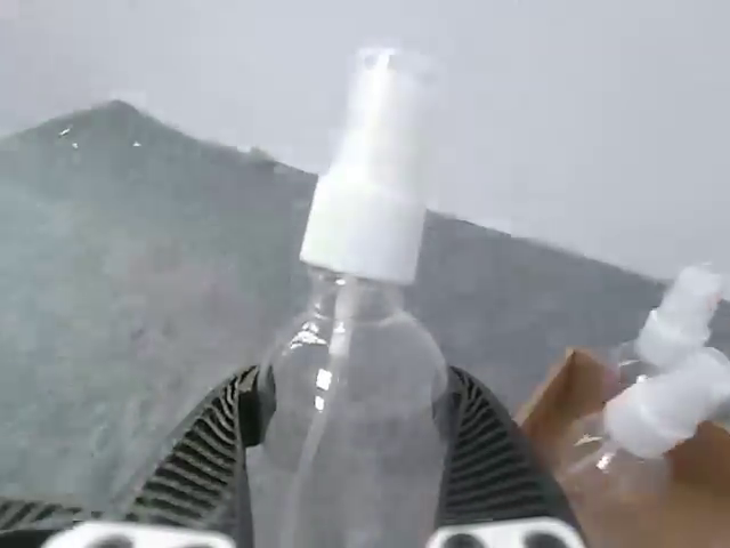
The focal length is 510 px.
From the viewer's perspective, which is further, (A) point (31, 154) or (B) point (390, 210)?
(A) point (31, 154)

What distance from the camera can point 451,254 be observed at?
1.516ft

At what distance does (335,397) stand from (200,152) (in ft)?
1.76

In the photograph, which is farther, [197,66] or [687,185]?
[197,66]

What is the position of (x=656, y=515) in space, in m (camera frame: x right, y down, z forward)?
(0.160, 0.137, 0.293)

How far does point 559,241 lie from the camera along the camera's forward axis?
1.563ft

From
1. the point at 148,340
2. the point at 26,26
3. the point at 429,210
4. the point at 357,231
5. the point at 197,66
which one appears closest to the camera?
the point at 357,231

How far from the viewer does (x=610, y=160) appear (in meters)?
0.43

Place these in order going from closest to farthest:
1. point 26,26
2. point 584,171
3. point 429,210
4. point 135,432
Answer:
point 135,432, point 584,171, point 429,210, point 26,26

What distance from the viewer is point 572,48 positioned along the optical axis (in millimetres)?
391

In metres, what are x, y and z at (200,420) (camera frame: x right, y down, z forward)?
(-0.036, 0.030, 0.105)

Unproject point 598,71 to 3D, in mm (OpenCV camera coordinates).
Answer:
(169, -154, 391)

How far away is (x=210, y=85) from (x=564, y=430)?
534 millimetres

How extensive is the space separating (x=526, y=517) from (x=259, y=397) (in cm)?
6.4

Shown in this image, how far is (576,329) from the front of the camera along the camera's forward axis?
15.64 inches

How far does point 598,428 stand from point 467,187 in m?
0.33

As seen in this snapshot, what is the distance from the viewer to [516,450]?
0.10 meters

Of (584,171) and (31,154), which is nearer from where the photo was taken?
(584,171)

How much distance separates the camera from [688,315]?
0.22 metres

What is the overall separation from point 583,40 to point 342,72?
8.91 inches

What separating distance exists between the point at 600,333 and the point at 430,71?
0.27m

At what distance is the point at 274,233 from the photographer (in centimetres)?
47.8

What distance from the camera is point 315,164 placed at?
0.57 m
